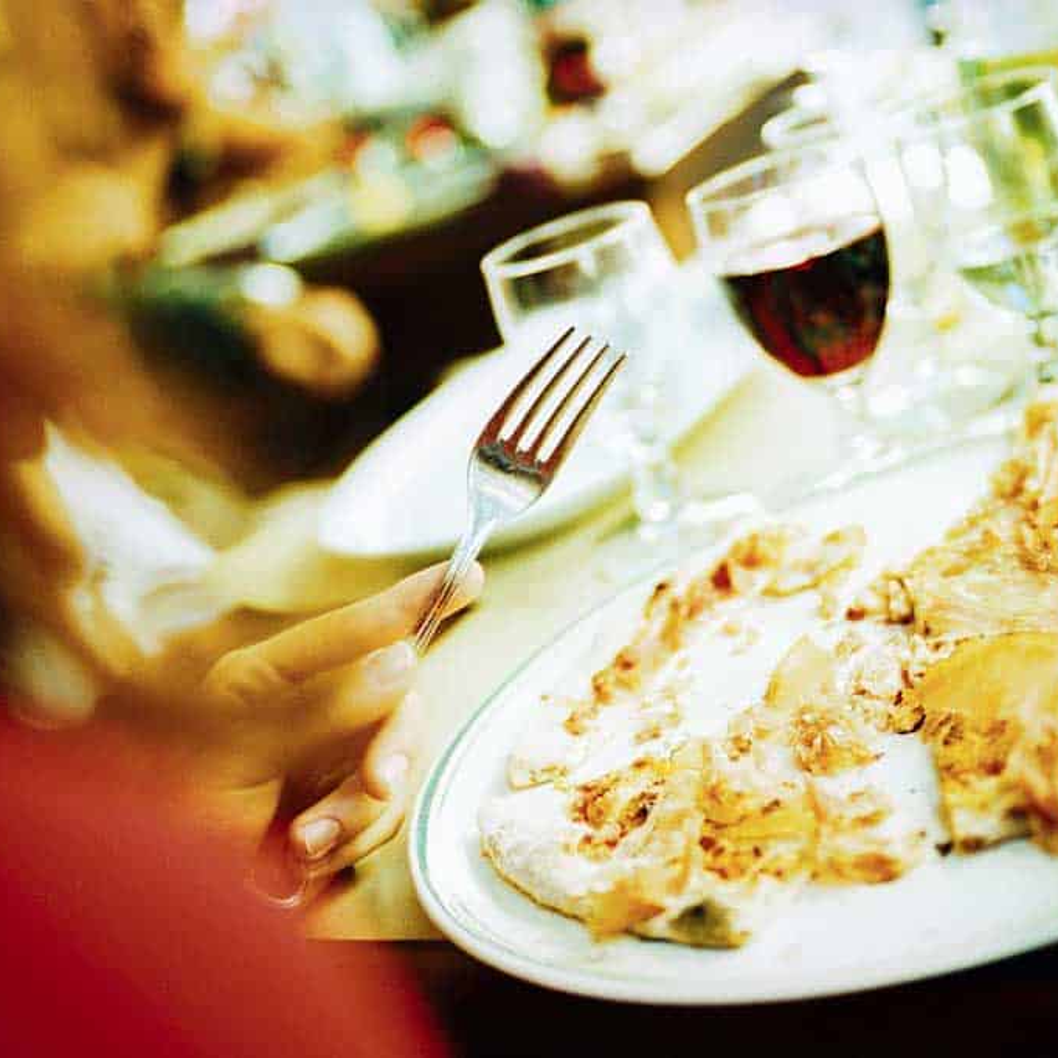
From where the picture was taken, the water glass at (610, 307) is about 65.9 cm away.
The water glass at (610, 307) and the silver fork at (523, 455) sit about 9.7 cm from each other.
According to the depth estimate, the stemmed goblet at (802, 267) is 61.3 cm from the camera.
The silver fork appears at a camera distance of 58.5 cm.
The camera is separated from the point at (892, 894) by 42.2 cm.
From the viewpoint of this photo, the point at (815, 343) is 62.8 cm away.
